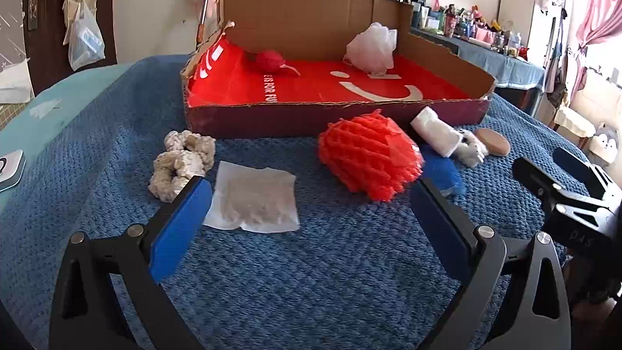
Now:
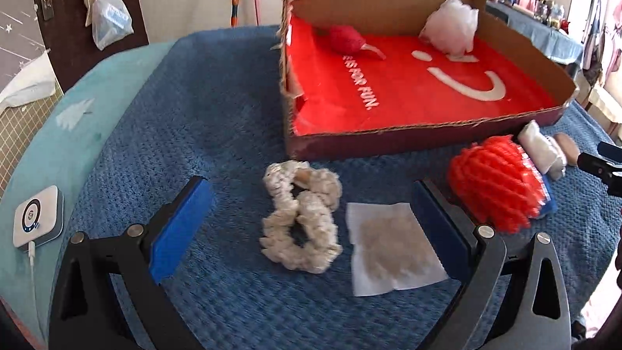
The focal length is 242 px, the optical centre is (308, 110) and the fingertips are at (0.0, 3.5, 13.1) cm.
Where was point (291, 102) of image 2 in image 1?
[185, 81]
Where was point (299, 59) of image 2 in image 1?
[219, 70]
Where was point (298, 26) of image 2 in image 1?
[230, 50]
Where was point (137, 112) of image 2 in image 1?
[94, 106]
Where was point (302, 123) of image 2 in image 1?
[194, 99]
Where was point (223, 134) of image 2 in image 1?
[151, 120]
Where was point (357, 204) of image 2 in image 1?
[227, 163]
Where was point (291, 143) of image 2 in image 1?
[188, 117]
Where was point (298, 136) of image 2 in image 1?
[190, 108]
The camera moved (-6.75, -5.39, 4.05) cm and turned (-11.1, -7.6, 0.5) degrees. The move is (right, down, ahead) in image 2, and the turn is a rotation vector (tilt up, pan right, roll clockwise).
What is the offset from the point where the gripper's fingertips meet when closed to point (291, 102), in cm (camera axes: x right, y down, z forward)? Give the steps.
In image 1: (185, 81)
Lens distortion: too large to triangulate
Depth by eye ≈ 14.0 cm
Right of the camera = (x - centre x) · depth / focal length = (291 - 308) · 14.0 / 242 = -1.0 cm
Down from the camera = (y - centre y) · depth / focal length = (102 - 110) · 14.0 / 242 = -0.5 cm
From the fingertips = (right, down, depth) - fingertips = (-1.0, -0.5, 14.0) - (0.0, 3.5, 13.1) = (-1.0, -4.0, 0.9) cm
Between the fingers? no
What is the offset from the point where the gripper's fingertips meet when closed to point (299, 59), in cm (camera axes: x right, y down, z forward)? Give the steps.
In image 1: (219, 70)
Lens distortion: too large to triangulate
Depth by eye ≈ 25.4 cm
Right of the camera = (x - centre x) · depth / focal length = (299 - 308) · 25.4 / 242 = -0.9 cm
Down from the camera = (y - centre y) · depth / focal length = (59 - 110) · 25.4 / 242 = -5.4 cm
From the fingertips = (right, down, depth) - fingertips = (-0.9, -5.4, 25.4) - (0.0, 3.5, 13.1) = (-0.9, -8.9, 12.3) cm
Between the fingers? no
